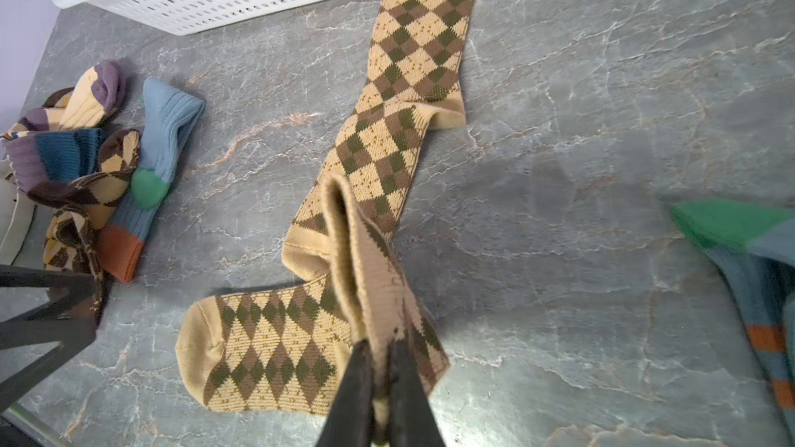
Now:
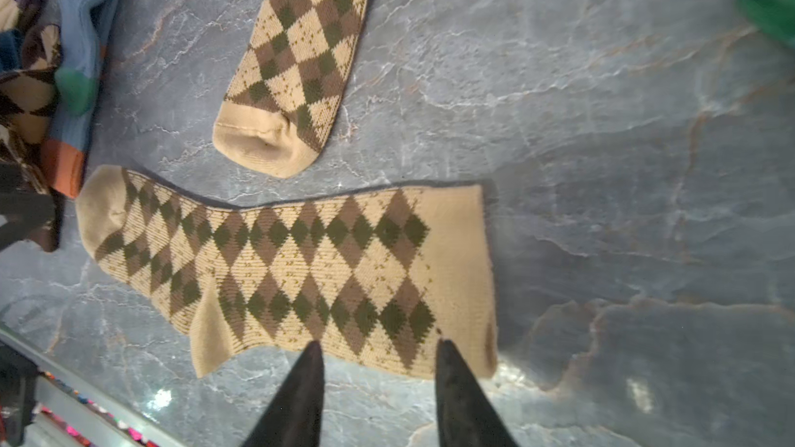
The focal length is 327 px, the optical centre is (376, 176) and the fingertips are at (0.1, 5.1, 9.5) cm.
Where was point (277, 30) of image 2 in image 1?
[341, 173]
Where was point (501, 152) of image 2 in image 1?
[515, 296]
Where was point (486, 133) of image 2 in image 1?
[503, 279]
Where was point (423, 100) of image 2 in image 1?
[455, 246]
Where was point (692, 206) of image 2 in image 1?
[654, 357]
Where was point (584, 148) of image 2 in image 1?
[577, 302]
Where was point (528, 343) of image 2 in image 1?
out of view
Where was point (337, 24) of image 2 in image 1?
[391, 177]
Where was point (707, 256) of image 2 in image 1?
[668, 397]
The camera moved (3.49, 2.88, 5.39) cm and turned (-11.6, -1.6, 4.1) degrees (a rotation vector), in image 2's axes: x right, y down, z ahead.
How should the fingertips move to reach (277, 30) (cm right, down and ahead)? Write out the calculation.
In image 1: (341, 173)
Lens distortion: small, but non-square pixels can throw off triangulation
Depth by eye ≈ 18.9 cm
Right of the camera ≈ -5.7 cm
Down from the camera ≈ -7.9 cm
Offset = (right, down, depth) - fingertips = (-5.7, -7.9, 18.9) - (0.1, 5.1, 9.5) = (-5.8, -13.0, 9.4) cm
If I closed now, would that point be between the fingertips? no
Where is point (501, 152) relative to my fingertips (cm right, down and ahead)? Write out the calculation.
In image 1: (515, 296)
Lens distortion: small, but non-square pixels can throw off triangulation
Depth by eye ≈ 14.0 cm
Right of the camera = (x - centre x) · depth / focal length = (501 - 376) · 14.0 / 327 = 5.4 cm
Down from the camera = (y - centre y) · depth / focal length = (152 - 176) · 14.0 / 327 = -1.0 cm
Offset = (right, down, depth) - fingertips = (5.4, -1.0, 14.0) - (0.1, 5.1, 9.5) = (5.3, -6.1, 4.5) cm
If I closed now, would that point be between the fingertips? no
